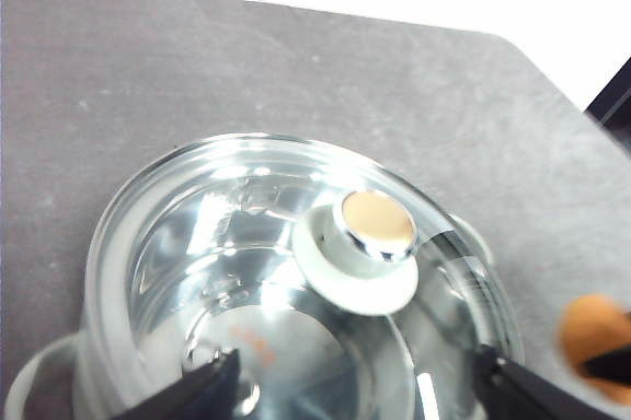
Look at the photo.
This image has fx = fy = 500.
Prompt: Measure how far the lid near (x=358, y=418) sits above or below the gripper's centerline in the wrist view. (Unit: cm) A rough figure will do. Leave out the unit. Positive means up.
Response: -16

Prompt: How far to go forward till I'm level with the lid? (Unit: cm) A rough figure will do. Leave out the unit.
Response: 19

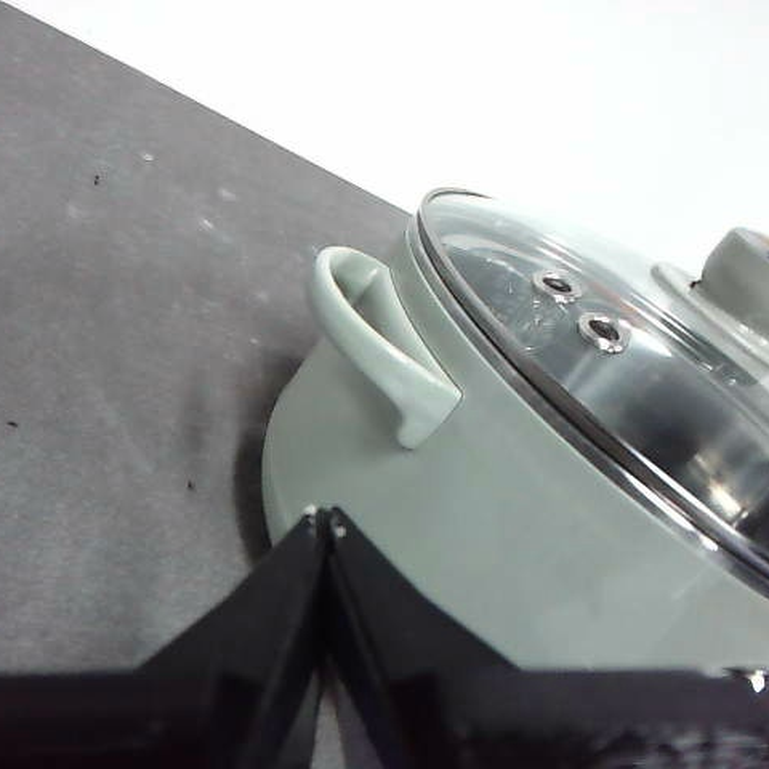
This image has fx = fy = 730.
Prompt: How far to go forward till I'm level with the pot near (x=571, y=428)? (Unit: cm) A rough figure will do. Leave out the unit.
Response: 6

